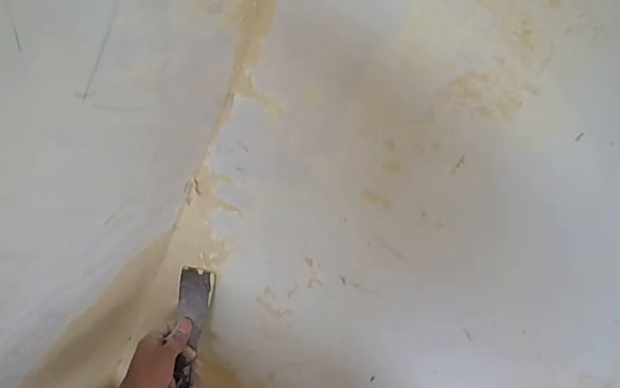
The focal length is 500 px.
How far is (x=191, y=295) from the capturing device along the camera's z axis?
1.773ft

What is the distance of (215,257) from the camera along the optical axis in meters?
0.525

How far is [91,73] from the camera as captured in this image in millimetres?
234

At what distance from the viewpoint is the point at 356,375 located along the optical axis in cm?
51.3

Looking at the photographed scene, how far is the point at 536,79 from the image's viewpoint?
31.6 cm

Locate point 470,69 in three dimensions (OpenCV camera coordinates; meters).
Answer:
(0.119, -0.087, 0.332)

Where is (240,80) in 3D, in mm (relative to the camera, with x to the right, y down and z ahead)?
(-55, -95, 408)

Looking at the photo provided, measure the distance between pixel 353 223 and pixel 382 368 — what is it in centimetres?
16.8

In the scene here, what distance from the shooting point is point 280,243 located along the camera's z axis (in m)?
0.475

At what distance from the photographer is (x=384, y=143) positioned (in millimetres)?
385

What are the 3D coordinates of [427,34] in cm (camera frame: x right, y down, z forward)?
(8.9, -11.1, 33.3)

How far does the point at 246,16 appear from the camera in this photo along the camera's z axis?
35.7cm

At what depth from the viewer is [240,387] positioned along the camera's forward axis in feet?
2.026
